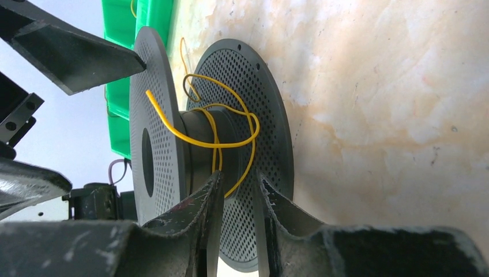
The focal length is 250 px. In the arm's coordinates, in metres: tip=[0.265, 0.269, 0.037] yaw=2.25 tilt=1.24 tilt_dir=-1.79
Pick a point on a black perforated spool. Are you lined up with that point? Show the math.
Black perforated spool: pixel (231, 63)
Spot straight below the gripper: (237, 174)
Gap right in the picture ~ -0.043 m
Gap up in the picture ~ 0.079 m
Picture right, in the arm's axes = (cos(yaw), sin(yaw)) = (cos(2.25), sin(2.25)) = (-0.628, 0.778)
Picture up, in the arm's axes = (-sin(yaw), cos(yaw)) = (-0.778, -0.628)
Move = gap right * picture right + gap up * picture up = -0.043 * (-0.628, 0.778) + 0.079 * (-0.778, -0.628) = (-0.034, -0.083) m
Target = tip + move = (0.265, 0.269) + (-0.034, -0.083) = (0.231, 0.186) m
Distance to move = sqrt((-0.034)**2 + (-0.083)**2) = 0.090 m
Lined up (within 0.02 m)? 0.090 >= 0.02, so no
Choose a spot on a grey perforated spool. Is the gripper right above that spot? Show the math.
Grey perforated spool: pixel (155, 165)
Spot straight below the gripper: (237, 174)
Gap right in the picture ~ -0.046 m
Gap up in the picture ~ 0.002 m
Picture right, in the arm's axes = (cos(yaw), sin(yaw)) = (cos(2.25), sin(2.25)) = (-0.628, 0.778)
Picture up, in the arm's axes = (-sin(yaw), cos(yaw)) = (-0.778, -0.628)
Move = gap right * picture right + gap up * picture up = -0.046 * (-0.628, 0.778) + 0.002 * (-0.778, -0.628) = (0.027, -0.037) m
Target = tip + move = (0.265, 0.269) + (0.027, -0.037) = (0.292, 0.232) m
Distance to move = sqrt(0.027**2 + (-0.037)**2) = 0.046 m
Lined up (within 0.02 m)? 0.046 >= 0.02, so no
